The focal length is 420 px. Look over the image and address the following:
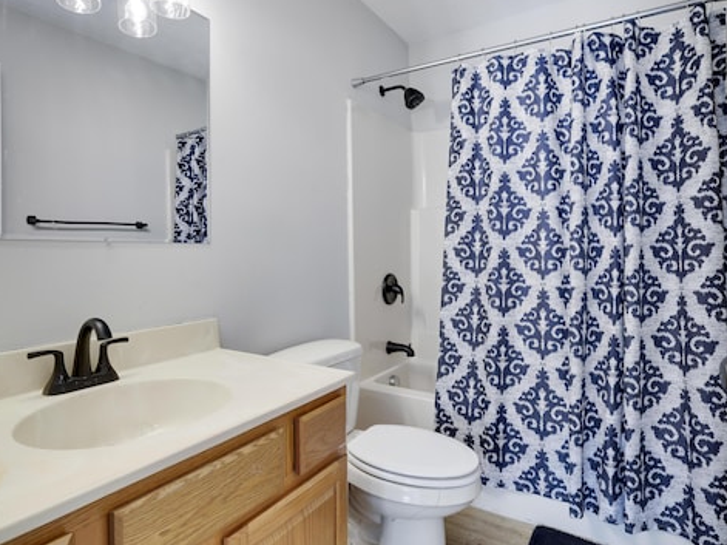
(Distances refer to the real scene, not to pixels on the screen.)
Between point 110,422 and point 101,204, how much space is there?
22.0 inches

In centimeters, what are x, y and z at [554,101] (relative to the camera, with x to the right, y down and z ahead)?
(76, -69, 172)

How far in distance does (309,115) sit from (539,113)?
94 centimetres

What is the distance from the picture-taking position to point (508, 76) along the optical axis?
5.81ft

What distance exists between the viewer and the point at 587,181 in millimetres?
1668

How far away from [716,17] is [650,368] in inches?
49.2

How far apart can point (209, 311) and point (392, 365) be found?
1.34m

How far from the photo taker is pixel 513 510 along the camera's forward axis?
1899mm

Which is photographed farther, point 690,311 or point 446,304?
point 446,304

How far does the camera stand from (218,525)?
2.46 ft

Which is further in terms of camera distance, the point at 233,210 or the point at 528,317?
the point at 528,317

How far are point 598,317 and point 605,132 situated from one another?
2.28ft

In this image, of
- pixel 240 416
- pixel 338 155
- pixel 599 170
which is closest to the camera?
pixel 240 416

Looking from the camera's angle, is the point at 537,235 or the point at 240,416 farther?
the point at 537,235

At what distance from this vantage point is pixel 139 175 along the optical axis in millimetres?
1178

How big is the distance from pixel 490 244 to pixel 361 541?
128 cm

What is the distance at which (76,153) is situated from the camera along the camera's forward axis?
1034mm

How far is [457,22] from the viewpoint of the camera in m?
2.40

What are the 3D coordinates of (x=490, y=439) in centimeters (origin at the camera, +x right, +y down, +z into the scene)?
(53, 71, 186)

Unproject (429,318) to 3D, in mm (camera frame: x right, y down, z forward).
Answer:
(397, 282, 2640)

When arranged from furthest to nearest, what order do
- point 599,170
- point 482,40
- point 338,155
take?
1. point 482,40
2. point 338,155
3. point 599,170

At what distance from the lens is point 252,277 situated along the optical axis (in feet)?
5.02

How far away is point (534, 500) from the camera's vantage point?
1866 mm
